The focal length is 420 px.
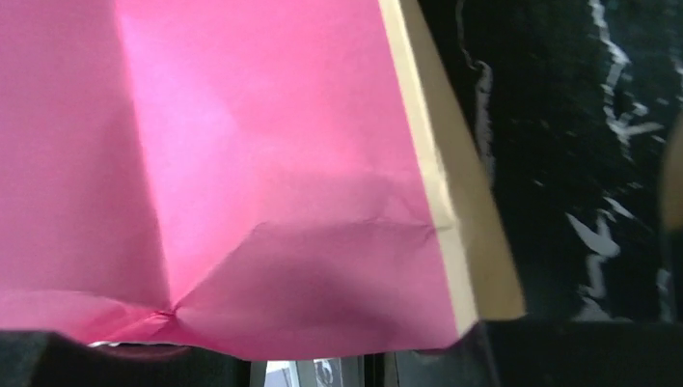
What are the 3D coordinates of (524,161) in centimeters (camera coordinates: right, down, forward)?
(4.9, -0.9, 11.3)

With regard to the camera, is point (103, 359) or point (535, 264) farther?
point (535, 264)

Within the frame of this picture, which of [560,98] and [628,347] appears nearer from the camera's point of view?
[628,347]

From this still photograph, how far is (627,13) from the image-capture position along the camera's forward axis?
0.266ft

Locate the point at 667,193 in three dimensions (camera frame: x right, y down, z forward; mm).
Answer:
(64, 0, 81)

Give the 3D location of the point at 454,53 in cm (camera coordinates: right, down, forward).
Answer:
(3.3, -4.1, 12.4)

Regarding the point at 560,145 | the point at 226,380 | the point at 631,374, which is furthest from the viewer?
the point at 560,145

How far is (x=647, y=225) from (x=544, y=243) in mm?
29

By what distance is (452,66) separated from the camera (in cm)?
12.7

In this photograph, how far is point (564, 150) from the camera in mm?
101

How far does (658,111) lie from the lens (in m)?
0.08

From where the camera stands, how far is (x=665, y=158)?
8.2 centimetres

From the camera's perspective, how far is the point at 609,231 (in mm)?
98

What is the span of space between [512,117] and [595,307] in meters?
0.05

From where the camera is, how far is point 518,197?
0.390ft

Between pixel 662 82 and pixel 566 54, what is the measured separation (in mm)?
21

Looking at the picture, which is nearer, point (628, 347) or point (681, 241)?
point (628, 347)

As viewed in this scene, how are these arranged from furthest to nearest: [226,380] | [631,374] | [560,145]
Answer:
[560,145] → [226,380] → [631,374]

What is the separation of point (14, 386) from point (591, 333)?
0.05 m

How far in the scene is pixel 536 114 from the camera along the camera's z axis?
0.10 metres

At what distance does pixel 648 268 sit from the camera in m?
0.09
